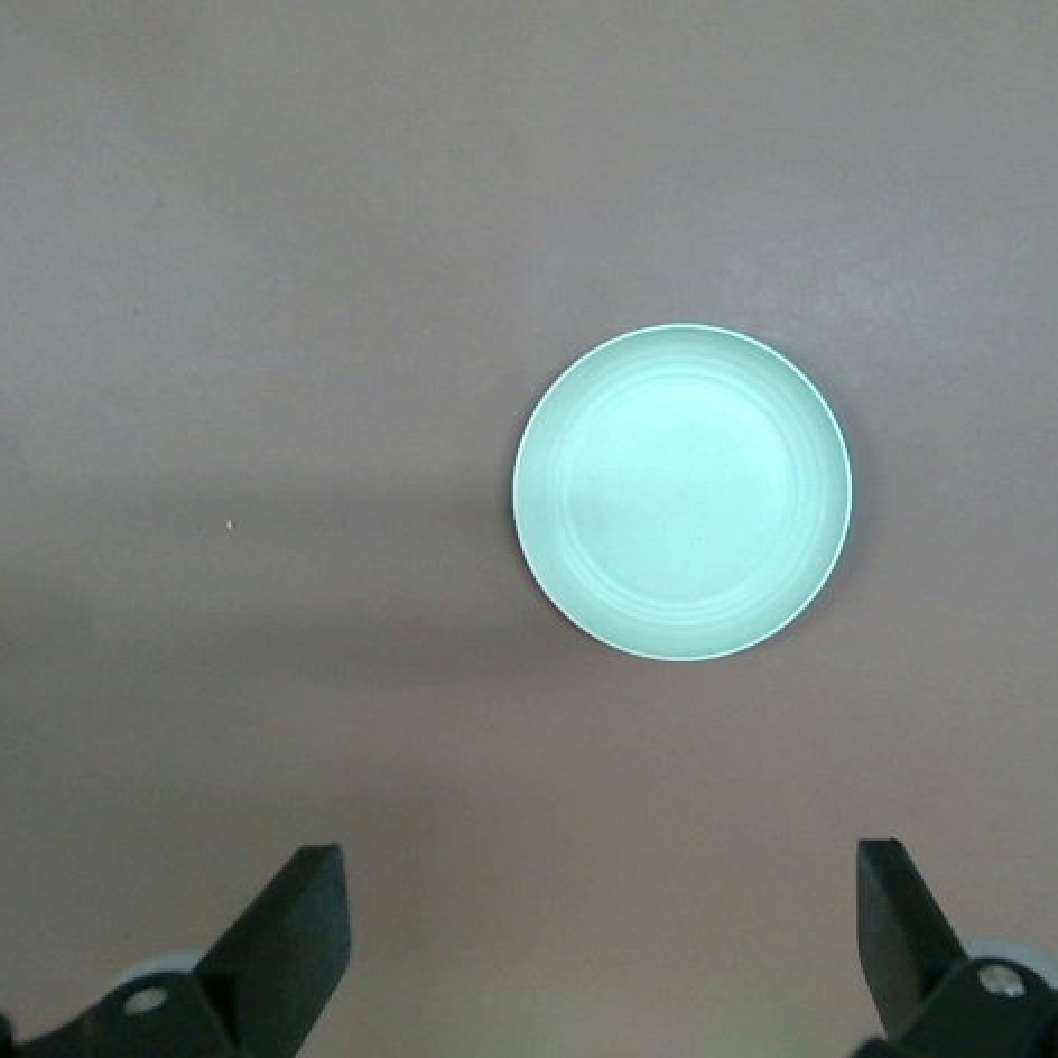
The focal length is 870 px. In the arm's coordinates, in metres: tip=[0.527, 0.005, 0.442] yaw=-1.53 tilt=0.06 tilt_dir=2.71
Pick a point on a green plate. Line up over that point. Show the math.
Green plate: pixel (682, 492)
Where the gripper would land: (654, 523)
Offset right in the image ≈ 0.019 m
Offset up in the image ≈ 0.022 m
Image right, in the arm's axes = (cos(yaw), sin(yaw)) = (cos(-1.53), sin(-1.53)) = (0.041, -0.999)
Image up, in the arm's axes = (-sin(yaw), cos(yaw)) = (0.999, 0.041)
Move = offset right × image right + offset up × image up = 0.019 × (0.041, -0.999) + 0.022 × (0.999, 0.041) = (0.023, -0.018) m
New position = tip + move = (0.527, 0.005) + (0.023, -0.018) = (0.550, -0.013) m
Distance to move = √(0.023² + (-0.018)²) = 0.029 m
Already lined up (within 0.02 m)? 0.029 ≥ 0.02, so no
